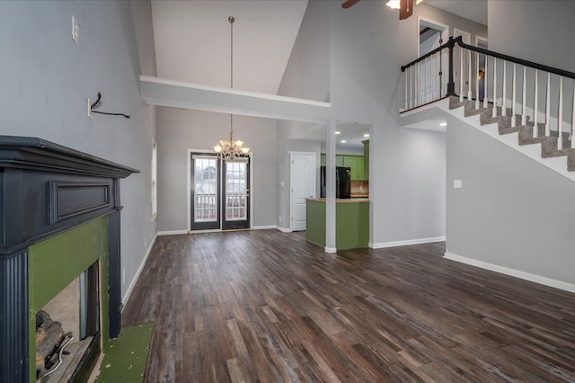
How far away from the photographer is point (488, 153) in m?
3.70

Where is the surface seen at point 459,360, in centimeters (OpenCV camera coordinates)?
(119, 117, 173)

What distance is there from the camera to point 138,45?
3.43 metres

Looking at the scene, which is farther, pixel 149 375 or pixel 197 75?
pixel 197 75

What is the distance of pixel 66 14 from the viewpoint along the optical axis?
135cm

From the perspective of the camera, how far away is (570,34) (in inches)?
139

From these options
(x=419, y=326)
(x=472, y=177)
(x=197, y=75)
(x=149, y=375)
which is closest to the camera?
(x=149, y=375)

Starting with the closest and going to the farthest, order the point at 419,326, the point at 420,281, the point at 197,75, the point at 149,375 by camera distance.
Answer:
the point at 149,375 → the point at 419,326 → the point at 420,281 → the point at 197,75

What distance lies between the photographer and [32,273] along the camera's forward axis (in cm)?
86

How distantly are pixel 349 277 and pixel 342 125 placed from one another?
2.94 meters

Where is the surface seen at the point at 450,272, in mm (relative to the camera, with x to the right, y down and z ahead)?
(2295, 1144, 3527)

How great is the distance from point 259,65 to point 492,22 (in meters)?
4.68

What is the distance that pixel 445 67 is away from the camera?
16.5 ft

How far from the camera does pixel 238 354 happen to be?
180 cm

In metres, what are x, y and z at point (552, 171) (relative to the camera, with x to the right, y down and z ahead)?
(3.24, -0.25, 3.07)

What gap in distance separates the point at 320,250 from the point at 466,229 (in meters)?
2.40

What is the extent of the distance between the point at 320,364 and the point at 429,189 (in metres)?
4.70

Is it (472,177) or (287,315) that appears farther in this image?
(472,177)

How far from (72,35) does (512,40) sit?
19.0 ft

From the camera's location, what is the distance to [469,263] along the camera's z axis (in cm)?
390

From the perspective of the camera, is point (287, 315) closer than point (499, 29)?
Yes

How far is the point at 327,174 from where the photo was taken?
14.9 feet

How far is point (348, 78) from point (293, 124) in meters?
1.88
